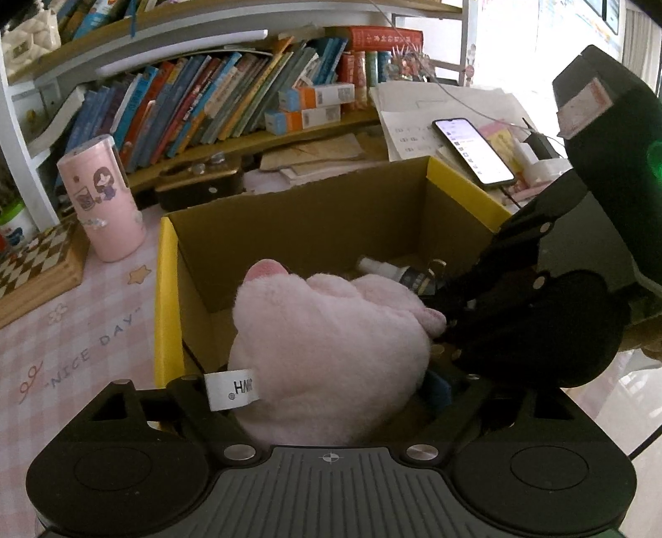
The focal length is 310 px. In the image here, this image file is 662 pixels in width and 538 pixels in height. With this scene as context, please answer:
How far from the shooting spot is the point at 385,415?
10.5 cm

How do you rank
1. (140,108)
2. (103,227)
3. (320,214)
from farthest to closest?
(140,108), (103,227), (320,214)

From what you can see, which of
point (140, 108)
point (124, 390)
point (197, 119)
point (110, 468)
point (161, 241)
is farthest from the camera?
point (197, 119)

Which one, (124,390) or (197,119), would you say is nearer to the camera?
(124,390)

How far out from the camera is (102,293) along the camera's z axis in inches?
12.35

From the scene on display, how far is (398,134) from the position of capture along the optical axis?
0.46 metres

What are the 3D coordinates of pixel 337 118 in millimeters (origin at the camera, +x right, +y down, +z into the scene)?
(12, -306, 580)

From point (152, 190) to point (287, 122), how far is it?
10.80 inches

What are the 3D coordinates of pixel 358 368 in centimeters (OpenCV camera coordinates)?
(0.9, 3.3, 9.9)

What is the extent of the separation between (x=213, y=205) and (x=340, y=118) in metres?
0.47

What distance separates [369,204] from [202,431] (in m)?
0.24

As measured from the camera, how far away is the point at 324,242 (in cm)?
27.9

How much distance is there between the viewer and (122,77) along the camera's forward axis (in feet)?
1.24

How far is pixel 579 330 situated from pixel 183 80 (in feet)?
2.01

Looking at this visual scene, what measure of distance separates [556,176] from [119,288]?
0.65m

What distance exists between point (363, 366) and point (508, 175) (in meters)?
0.44

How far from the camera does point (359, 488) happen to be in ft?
0.16

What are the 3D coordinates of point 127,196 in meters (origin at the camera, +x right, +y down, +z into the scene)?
(-0.268, -0.099, 0.343)

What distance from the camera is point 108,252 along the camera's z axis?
34.4cm

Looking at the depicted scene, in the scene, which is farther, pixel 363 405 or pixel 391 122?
pixel 391 122

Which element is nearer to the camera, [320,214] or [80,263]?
[320,214]

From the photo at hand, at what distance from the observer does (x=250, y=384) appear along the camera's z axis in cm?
9.5

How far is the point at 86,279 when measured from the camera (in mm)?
335
